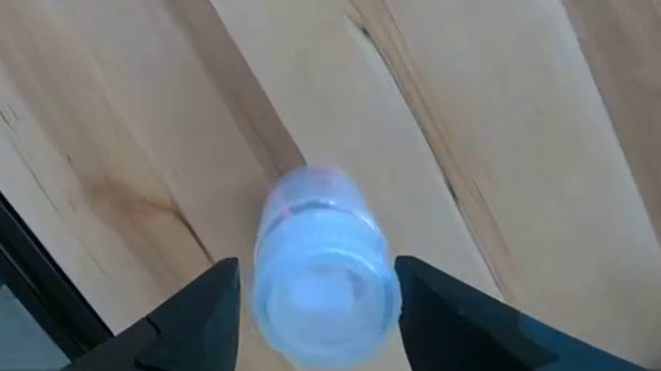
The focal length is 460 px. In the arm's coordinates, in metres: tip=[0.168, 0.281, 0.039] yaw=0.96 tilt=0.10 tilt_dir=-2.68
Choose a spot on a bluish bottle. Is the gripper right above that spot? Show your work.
Bluish bottle: pixel (324, 294)
Spot straight below the gripper: (325, 273)
Error right in the image ≈ 0.000 m
Error up in the image ≈ 0.006 m (as if seen from straight overhead; perspective puts the point's pixel below the landing spot)
Image right, in the arm's axes = (cos(yaw), sin(yaw)) = (cos(0.96), sin(0.96)) = (0.574, 0.819)
Image up, in the arm's axes = (-sin(yaw), cos(yaw)) = (-0.819, 0.574)
Move = error right × image right + error up × image up = 0.000 × (0.574, 0.819) + 0.006 × (-0.819, 0.574) = (-0.005, 0.003) m
Target = tip + move = (0.168, 0.281) + (-0.005, 0.003) = (0.163, 0.284) m
Length of the move = √((-0.005)² + 0.003²) = 0.006 m
Lined up (within 0.02 m)? 0.006 < 0.02, so yes
